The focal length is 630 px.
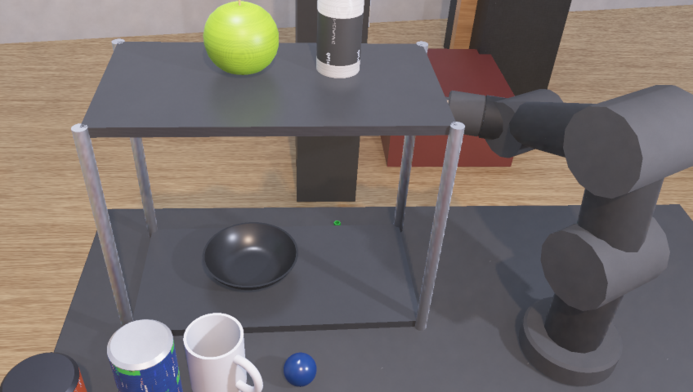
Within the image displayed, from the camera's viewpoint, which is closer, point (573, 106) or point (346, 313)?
point (573, 106)

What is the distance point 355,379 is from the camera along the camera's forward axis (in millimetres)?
776

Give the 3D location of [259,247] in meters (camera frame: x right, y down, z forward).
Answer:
(-0.127, 0.076, 0.925)

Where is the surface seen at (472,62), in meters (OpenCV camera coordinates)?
(0.520, -0.550, 2.604)

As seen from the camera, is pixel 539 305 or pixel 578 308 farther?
pixel 539 305

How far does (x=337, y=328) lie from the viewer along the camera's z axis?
0.834 m

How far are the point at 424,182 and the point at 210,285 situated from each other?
5.121 ft

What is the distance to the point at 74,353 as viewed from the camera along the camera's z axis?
0.785 metres

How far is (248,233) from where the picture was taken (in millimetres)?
927

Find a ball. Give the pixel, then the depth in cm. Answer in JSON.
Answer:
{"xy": [300, 369], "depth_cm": 74.0}

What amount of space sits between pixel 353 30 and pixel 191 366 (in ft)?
1.361

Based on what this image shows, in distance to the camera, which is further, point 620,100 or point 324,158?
point 324,158

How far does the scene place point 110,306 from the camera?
2.779ft

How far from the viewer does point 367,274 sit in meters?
0.902

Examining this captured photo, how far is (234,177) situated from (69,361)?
5.539ft

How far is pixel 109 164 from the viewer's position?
7.666ft

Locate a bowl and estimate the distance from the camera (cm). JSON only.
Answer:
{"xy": [250, 256], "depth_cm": 91.5}

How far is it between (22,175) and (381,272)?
5.981 ft

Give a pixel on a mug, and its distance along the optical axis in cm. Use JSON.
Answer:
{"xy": [215, 343], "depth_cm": 76.9}

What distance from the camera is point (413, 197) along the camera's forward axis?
2273 mm
